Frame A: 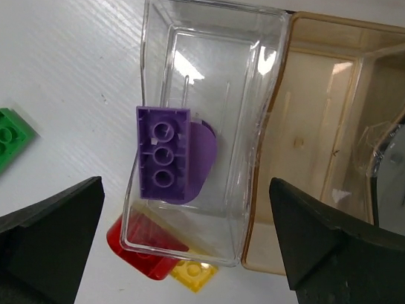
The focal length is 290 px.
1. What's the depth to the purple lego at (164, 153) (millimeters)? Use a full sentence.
From the lens, the purple lego at (164, 153) is about 187mm away.
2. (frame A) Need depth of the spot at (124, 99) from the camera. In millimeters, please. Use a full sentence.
The camera is separated from the spot at (124, 99) by 234mm.
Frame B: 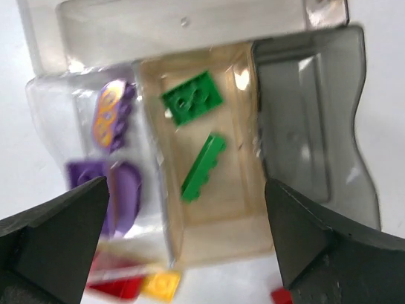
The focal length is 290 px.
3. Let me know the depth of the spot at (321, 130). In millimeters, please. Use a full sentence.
The image puts the spot at (321, 130) at a depth of 279mm.
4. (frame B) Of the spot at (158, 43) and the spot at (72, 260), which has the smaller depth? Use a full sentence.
Comparing the spot at (158, 43) and the spot at (72, 260), the smaller distance from the camera belongs to the spot at (72, 260).
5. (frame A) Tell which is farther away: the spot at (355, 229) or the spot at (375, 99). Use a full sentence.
Of the spot at (355, 229) and the spot at (375, 99), the one sitting further away is the spot at (375, 99).
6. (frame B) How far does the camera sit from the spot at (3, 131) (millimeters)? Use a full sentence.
The depth of the spot at (3, 131) is 271mm.
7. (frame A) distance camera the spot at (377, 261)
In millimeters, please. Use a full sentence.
The z-distance from the camera to the spot at (377, 261) is 62mm.
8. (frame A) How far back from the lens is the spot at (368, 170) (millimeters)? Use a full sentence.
From the lens, the spot at (368, 170) is about 201mm away.
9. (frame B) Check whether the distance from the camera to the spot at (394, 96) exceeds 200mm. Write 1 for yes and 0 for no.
1
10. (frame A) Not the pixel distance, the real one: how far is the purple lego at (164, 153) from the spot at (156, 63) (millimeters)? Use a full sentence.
The actual distance between the purple lego at (164, 153) and the spot at (156, 63) is close to 82mm.
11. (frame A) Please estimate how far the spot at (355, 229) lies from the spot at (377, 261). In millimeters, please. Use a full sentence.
The spot at (355, 229) and the spot at (377, 261) are 22mm apart.
